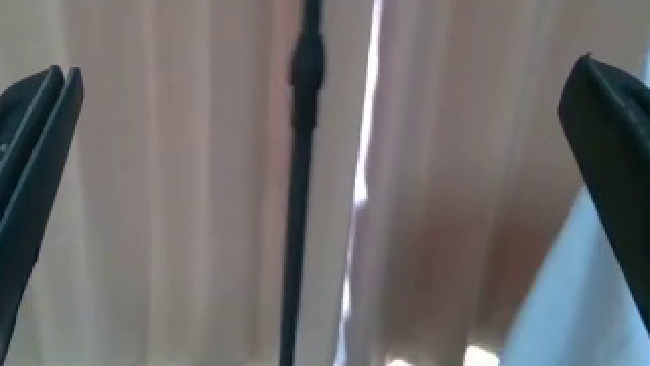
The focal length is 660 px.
When you look at this photo, can you tell me which of the two, the spot at column 388, row 157 or the spot at column 378, row 338, is positioned farther away from the camera that took it? The spot at column 378, row 338
When you look at this photo, can you tell me which of the two, the spot at column 214, row 259 or the spot at column 502, row 53, is positioned farther away from the camera that took it? The spot at column 214, row 259
When you look at this photo, can you tell me which of the two, the spot at column 45, row 31 or the spot at column 340, row 169, is positioned farther away from the camera that took it? The spot at column 340, row 169
Is the spot at column 39, row 291 nearer than 50 inches to the camera or not? Reply YES or NO. YES
How long would a straight line from the spot at column 39, row 291 to the spot at column 502, row 53 be? Give it in inches. 30.0 inches
How long would a straight line from the spot at column 340, row 169 to the spot at column 45, row 31 be? Give it in inches. 16.5 inches
I want to know how far the spot at column 388, row 157 is from the spot at column 214, row 259. Give it in inches. 11.8 inches
